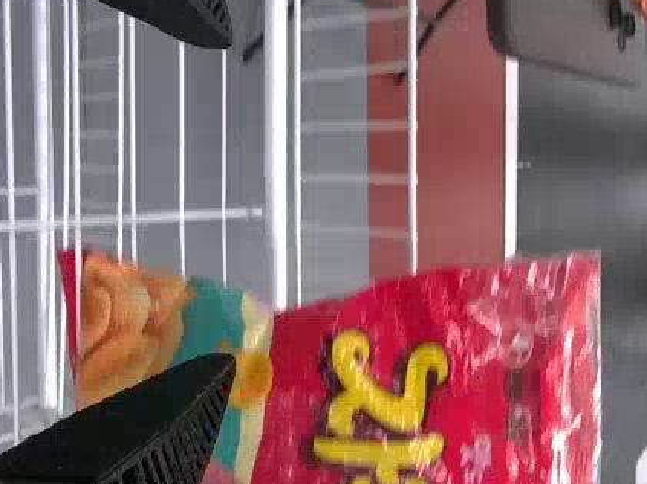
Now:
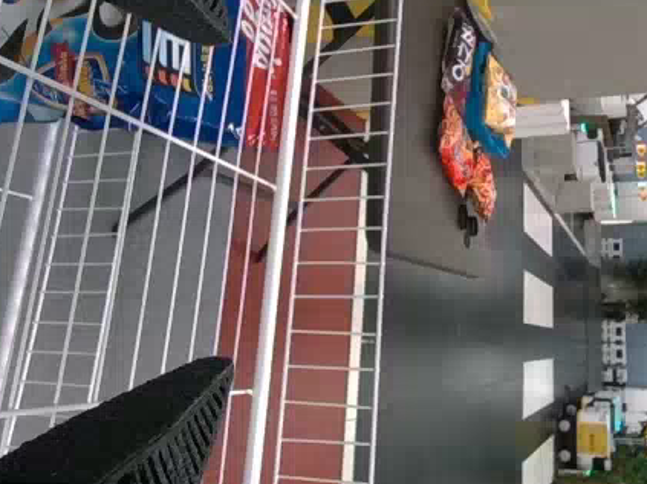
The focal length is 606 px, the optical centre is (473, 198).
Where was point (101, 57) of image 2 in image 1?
out of view
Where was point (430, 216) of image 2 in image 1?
[571, 10]
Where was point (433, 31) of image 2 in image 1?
out of view
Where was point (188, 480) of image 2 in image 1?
on the gripper
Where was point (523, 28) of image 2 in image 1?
out of view
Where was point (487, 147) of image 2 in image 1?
out of view
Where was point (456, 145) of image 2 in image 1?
out of view
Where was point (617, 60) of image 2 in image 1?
out of view
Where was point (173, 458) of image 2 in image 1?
on the gripper
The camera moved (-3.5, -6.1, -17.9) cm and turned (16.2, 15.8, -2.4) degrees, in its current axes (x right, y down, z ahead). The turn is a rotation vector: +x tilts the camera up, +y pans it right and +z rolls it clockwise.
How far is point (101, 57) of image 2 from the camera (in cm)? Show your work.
Match in image 1: out of view, so can't triangulate
Depth by eye ≈ 44.5 cm
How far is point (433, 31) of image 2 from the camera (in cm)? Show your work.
Match in image 1: out of view, so can't triangulate
Depth by eye ≈ 144.3 cm
